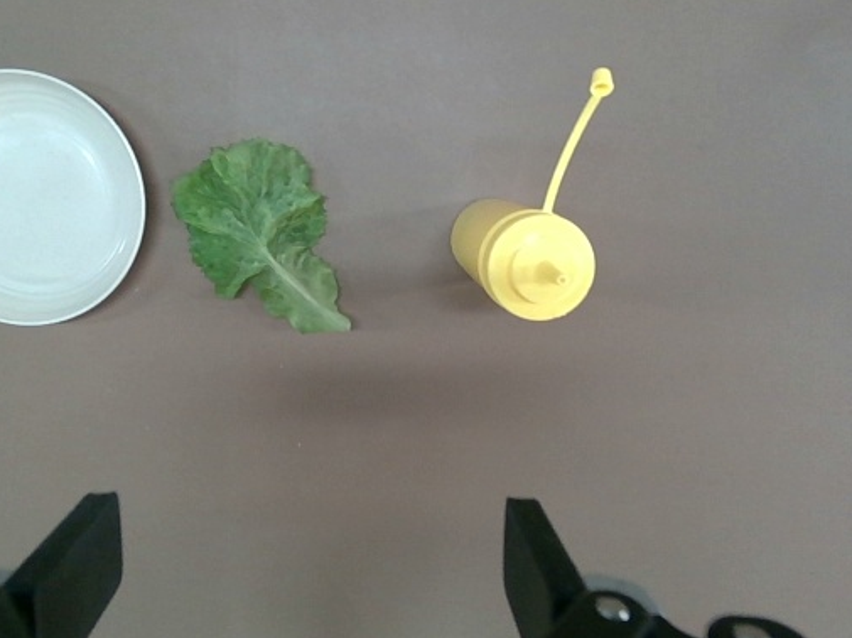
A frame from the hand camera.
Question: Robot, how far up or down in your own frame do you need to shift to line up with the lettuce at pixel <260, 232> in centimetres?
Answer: up 5.3

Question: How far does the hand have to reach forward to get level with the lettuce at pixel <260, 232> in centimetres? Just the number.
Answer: 35.8

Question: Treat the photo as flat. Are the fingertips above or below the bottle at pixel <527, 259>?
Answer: below

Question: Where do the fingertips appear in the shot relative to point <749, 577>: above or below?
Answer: above

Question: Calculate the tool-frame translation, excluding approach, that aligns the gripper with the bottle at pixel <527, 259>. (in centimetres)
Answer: right 10.4, then up 4.6

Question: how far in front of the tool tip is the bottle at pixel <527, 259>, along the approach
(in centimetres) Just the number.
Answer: 20.4

